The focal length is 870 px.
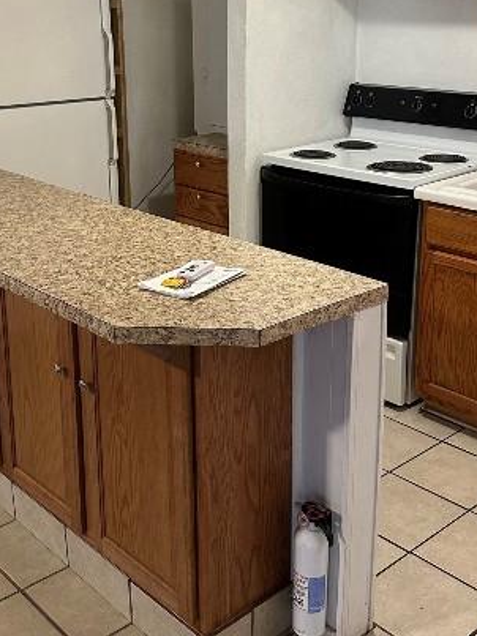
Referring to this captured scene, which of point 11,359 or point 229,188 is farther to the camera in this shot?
point 229,188

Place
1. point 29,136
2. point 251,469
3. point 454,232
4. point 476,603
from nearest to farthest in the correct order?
point 251,469 → point 476,603 → point 454,232 → point 29,136

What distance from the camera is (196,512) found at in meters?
1.94

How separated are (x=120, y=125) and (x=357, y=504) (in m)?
2.80

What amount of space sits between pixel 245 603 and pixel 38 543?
2.48 feet

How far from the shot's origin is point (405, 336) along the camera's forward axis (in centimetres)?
323

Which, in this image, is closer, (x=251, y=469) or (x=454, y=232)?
(x=251, y=469)

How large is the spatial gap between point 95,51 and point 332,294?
2.41 meters

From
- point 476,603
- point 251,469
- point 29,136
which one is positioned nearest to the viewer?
point 251,469

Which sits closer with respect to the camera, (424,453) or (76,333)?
(76,333)

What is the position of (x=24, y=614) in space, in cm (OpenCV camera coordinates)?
(-55, 75, 228)

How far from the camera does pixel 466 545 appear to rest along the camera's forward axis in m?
2.57

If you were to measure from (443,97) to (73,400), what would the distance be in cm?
218

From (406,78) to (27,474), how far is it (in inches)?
92.7

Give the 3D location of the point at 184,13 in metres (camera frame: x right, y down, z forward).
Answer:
(-0.29, -1.61, 4.45)

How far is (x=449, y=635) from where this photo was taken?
2230 mm

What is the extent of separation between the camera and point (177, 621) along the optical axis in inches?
82.1

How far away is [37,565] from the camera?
247cm

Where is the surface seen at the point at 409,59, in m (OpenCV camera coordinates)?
(0.75, -1.13, 3.70)

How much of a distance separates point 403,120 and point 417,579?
6.65ft

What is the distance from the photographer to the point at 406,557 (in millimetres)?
2514

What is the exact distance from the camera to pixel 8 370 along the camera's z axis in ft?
7.99

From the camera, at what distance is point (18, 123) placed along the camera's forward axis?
3.58 metres
